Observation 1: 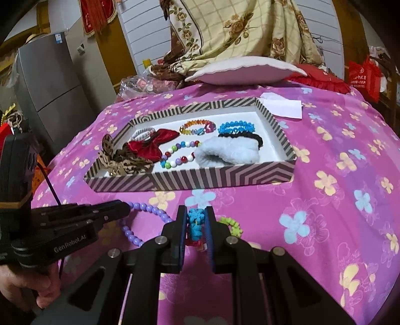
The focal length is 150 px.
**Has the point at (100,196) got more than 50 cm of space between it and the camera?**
no

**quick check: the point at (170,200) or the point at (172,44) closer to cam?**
I'd say the point at (170,200).

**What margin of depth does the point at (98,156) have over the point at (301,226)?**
It's 13.6 cm deeper.

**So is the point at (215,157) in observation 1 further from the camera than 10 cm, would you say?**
yes

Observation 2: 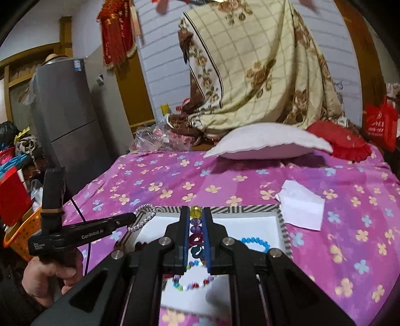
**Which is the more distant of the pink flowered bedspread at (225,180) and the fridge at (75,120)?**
That's the fridge.

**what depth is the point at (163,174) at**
About 58.9 cm from the camera.

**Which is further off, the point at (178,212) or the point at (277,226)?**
It's the point at (178,212).

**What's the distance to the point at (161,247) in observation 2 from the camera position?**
Approximately 7.4 cm.

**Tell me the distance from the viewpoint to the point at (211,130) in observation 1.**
Maybe 29.2 cm.

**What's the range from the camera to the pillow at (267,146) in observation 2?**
Looks like 40.4 cm.

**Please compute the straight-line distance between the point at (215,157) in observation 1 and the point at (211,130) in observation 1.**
The distance is about 11.5 cm.

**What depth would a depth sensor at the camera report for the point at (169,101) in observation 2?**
Maybe 115.6 cm.

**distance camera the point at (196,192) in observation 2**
Depth: 45.7 cm.

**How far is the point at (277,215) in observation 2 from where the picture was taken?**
It's 27.2 cm away.

